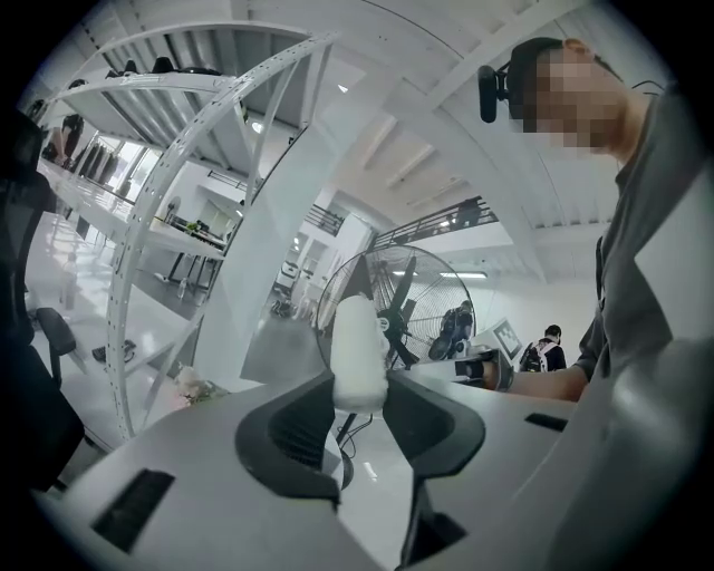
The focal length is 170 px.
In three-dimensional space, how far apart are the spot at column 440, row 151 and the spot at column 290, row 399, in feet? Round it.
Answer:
About 6 ft.
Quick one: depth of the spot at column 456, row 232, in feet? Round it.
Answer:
Close to 10 ft.
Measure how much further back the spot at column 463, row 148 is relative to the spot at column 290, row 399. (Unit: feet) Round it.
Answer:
Roughly 4 ft farther from the camera.
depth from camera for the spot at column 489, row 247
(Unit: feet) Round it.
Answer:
About 7 ft.
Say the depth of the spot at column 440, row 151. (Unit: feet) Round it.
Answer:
I'd estimate 4 ft.
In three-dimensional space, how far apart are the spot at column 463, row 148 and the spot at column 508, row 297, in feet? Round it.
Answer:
It comes to 9 ft.
